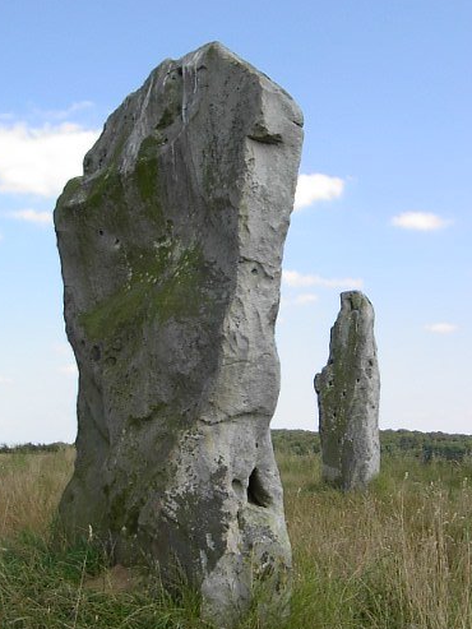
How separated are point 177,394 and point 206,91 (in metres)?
1.69

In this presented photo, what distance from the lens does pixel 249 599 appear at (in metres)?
4.13

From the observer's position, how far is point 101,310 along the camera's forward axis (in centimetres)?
536

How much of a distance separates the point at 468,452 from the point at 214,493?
10.4 m

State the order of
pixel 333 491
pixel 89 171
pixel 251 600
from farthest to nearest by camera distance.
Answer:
pixel 333 491, pixel 89 171, pixel 251 600

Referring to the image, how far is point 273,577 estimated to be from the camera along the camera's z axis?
13.8 feet

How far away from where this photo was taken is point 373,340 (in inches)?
440

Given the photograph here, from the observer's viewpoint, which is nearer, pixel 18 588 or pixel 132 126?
pixel 18 588

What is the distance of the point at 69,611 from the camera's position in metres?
3.93

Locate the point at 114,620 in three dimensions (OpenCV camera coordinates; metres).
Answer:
(-0.56, 1.41, 3.90)

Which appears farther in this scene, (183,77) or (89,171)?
(89,171)

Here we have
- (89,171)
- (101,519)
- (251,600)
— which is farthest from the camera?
(89,171)

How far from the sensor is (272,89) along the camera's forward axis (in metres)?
4.51

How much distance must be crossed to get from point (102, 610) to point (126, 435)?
1.13 m

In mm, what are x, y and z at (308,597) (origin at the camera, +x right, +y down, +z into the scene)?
(349, 1371, 4095)

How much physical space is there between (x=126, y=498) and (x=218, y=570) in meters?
0.77

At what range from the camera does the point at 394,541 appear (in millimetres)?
5403

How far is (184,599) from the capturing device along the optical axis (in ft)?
13.2

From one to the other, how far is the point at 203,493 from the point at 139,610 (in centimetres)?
64

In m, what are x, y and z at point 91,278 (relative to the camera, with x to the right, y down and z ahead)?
(-0.94, -0.23, 5.55)

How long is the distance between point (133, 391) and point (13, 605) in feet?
4.35

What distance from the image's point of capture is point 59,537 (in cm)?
516

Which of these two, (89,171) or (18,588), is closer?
(18,588)
